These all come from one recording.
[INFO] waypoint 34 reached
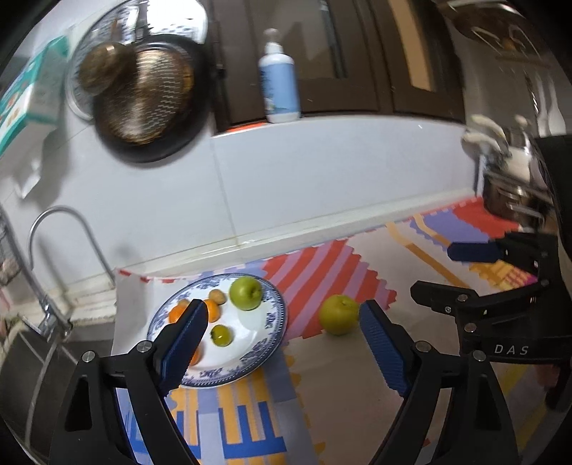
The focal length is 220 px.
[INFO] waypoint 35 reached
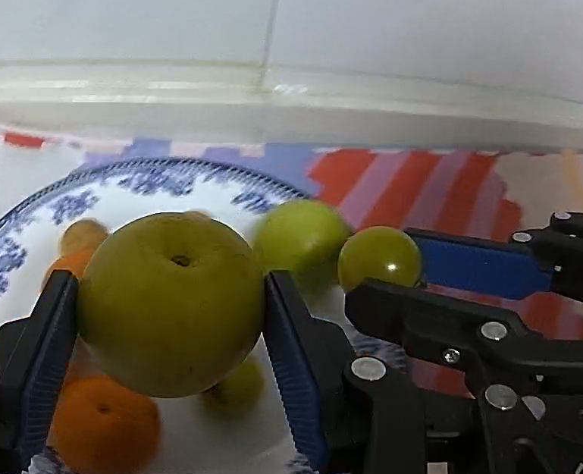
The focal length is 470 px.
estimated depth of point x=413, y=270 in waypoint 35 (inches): 6
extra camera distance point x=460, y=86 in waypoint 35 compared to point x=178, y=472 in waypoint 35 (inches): 7
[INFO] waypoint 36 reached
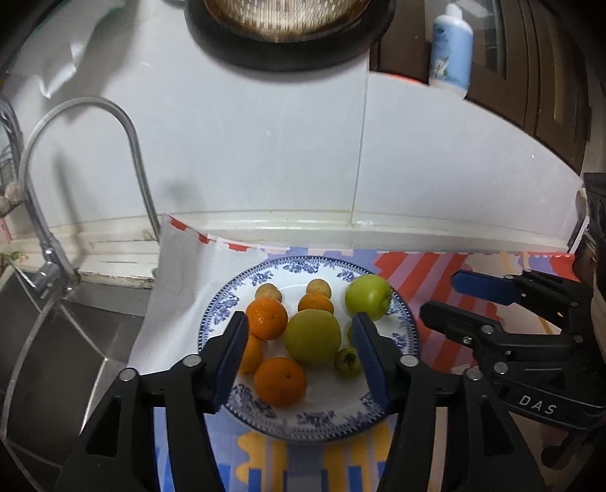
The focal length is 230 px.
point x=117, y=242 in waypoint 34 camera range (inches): 14
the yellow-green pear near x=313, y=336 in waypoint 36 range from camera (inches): 7
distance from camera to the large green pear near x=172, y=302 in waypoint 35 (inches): 4
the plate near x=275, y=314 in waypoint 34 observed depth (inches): 11
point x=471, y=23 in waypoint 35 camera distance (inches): 12
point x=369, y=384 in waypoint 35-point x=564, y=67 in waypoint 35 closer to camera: point x=369, y=384 in waypoint 35
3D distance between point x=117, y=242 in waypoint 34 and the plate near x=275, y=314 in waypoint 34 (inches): 13
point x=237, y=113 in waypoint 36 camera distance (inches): 9
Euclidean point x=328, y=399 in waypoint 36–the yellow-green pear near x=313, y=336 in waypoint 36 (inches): 2
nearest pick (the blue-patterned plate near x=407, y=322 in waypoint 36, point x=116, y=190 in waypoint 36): blue-patterned plate near x=407, y=322 in waypoint 36
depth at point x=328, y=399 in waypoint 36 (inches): 7
